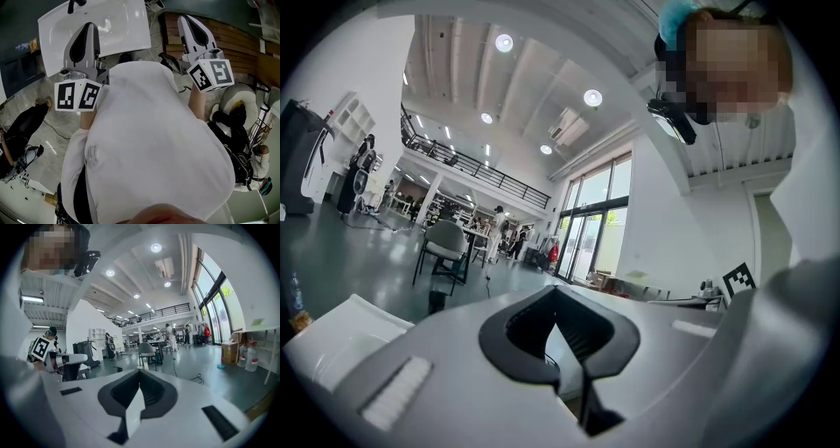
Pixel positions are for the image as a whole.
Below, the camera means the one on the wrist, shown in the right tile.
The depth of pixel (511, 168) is 6.3m.
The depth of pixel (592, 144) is 5.1m.
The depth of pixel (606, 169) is 4.7m.
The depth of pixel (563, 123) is 4.2m.
